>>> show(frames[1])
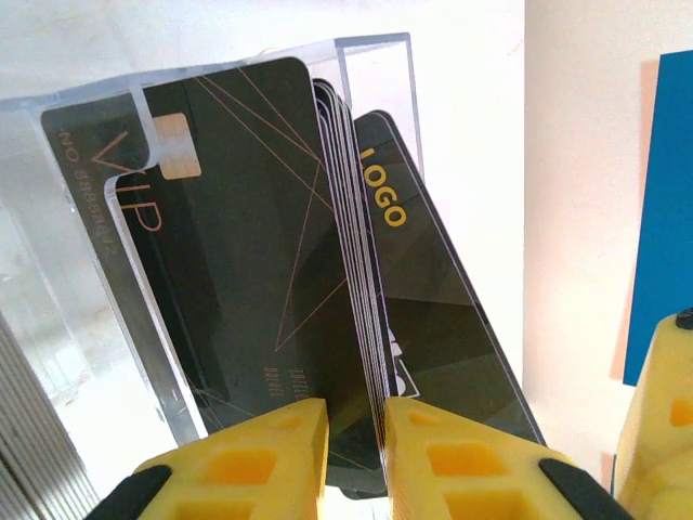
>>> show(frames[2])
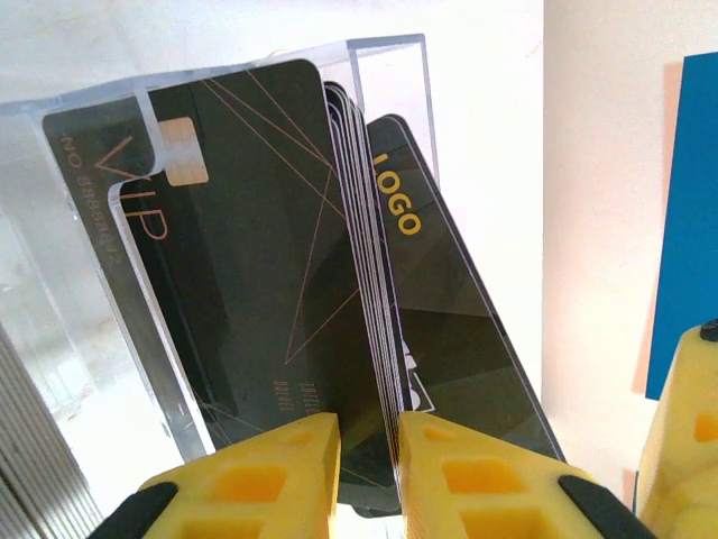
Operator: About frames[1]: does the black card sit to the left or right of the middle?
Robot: Left.
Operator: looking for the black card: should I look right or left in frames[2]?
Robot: Left.
